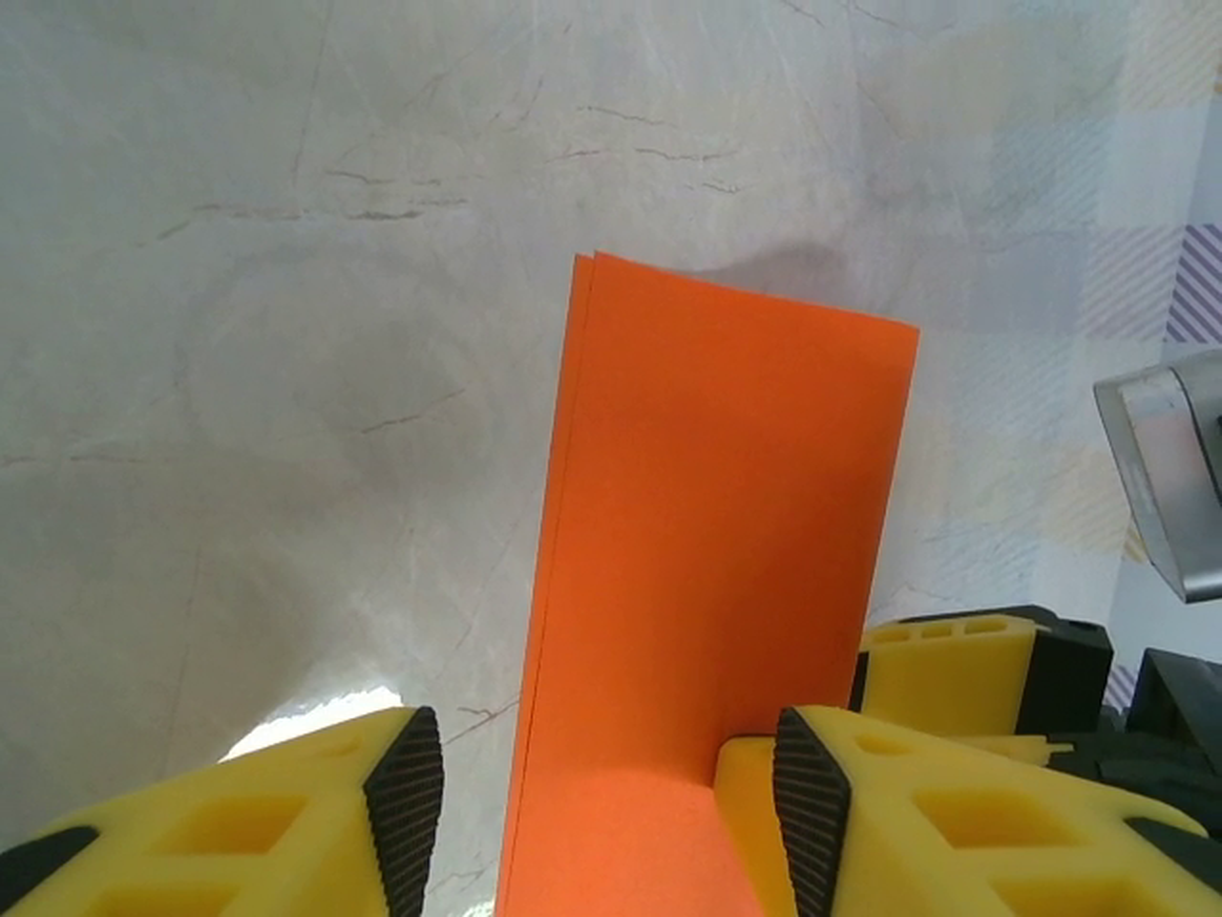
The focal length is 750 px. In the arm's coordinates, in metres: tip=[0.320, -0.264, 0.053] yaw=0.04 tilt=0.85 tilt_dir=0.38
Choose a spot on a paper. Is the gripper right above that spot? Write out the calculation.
Paper: at (726, 497)
Spot straight below the gripper: (442, 660)
Offset right in the image ≈ 0.062 m
Offset up in the image ≈ 0.016 m
Image right, in the arm's axes = (cos(yaw), sin(yaw)) = (cos(0.04), sin(0.04)) = (0.999, 0.040)
Image up, in the arm's axes = (-sin(yaw), cos(yaw)) = (-0.040, 0.999)
Move = offset right · image right + offset up · image up = 0.062 · (0.999, 0.040) + 0.016 · (-0.040, 0.999) = (0.061, 0.018) m
New position = tip + move = (0.320, -0.264) + (0.061, 0.018) = (0.381, -0.246) m
Distance to move = √(0.061² + 0.018²) = 0.064 m
Lined up (within 0.02 m)? 0.064 ≥ 0.02, so no
